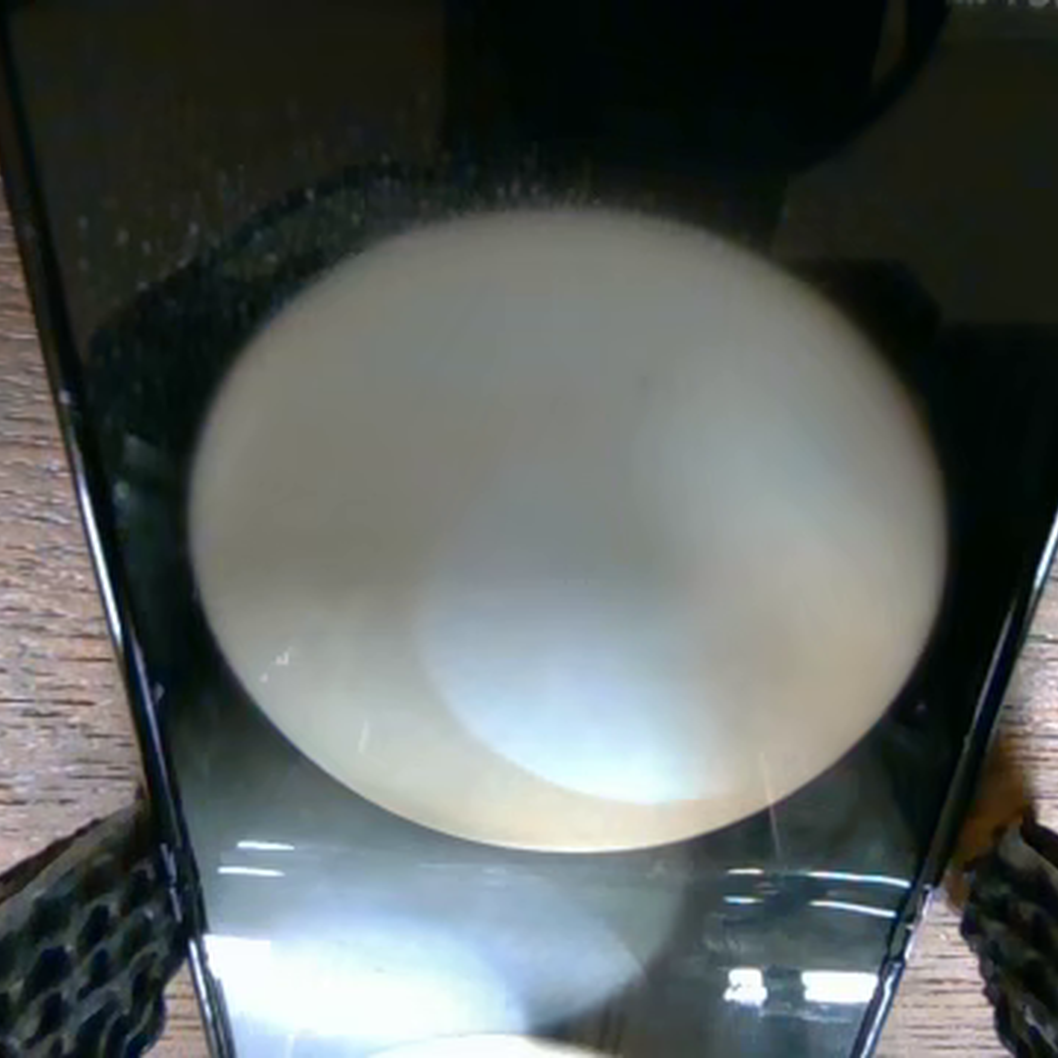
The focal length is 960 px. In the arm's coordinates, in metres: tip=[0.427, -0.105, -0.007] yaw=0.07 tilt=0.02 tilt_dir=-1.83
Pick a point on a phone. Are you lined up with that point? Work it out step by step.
Phone: at (936, 148)
Spot straight below the gripper: (592, 868)
Gap right in the image ≈ 0.023 m
Gap up in the image ≈ 0.068 m
Image right, in the arm's axes = (cos(yaw), sin(yaw)) = (cos(0.07), sin(0.07)) = (0.998, 0.070)
Image up, in the arm's axes = (-sin(yaw), cos(yaw)) = (-0.070, 0.998)
Move = gap right * image right + gap up * image up = 0.023 * (0.998, 0.070) + 0.068 * (-0.070, 0.998) = (0.018, 0.069) m
Goal = tip + move = (0.427, -0.105) + (0.018, 0.069) = (0.445, -0.036) m
Distance to move = sqrt(0.018^2 + 0.069^2) = 0.071 m
Lined up (within 0.02 m)? 0.071 >= 0.02, so no
